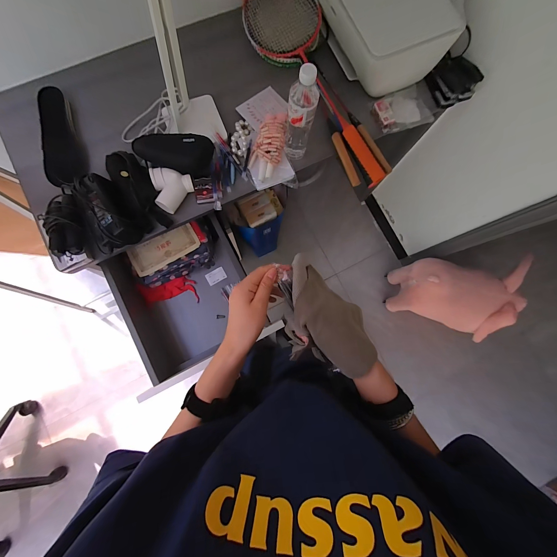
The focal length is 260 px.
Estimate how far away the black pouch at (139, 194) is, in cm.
62.1
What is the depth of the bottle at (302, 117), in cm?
57.7
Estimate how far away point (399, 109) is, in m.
0.723
